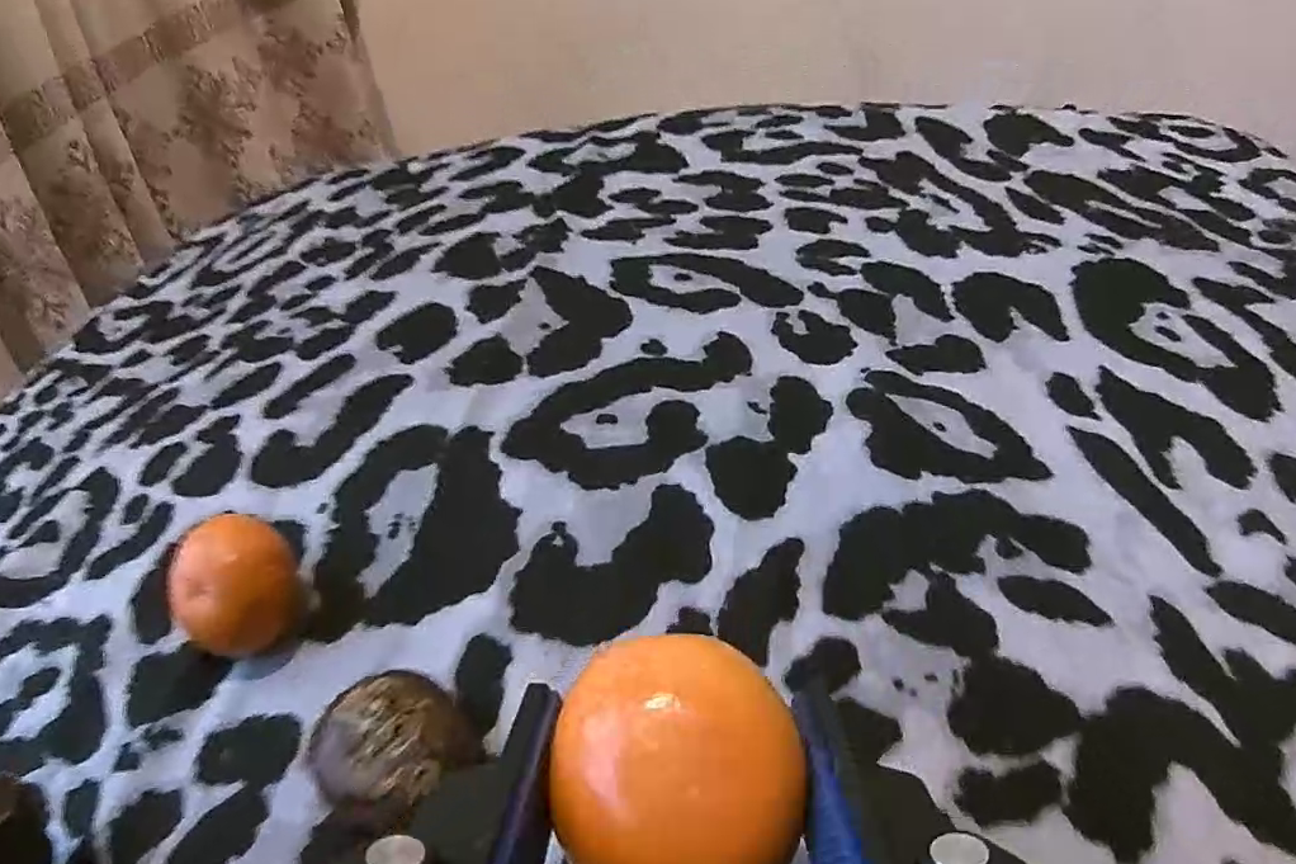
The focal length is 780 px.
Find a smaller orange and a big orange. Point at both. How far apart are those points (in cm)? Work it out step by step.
Smaller orange: pixel (231, 582), depth ≈ 18.5 cm
Big orange: pixel (675, 744), depth ≈ 10.0 cm
Difference in the image plane ≈ 11.8 cm
Depth difference = 18.5 − 10.0 = 8.5 cm
Distance = √(difference in the image plane² + depth difference²) = √(11.8² + 8.5²) = 14.5 cm
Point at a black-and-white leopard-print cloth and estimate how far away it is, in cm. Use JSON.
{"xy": [1146, 525], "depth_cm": 17.7}
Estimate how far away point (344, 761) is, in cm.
15.8
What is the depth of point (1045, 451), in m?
0.199
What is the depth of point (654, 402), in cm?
23.3
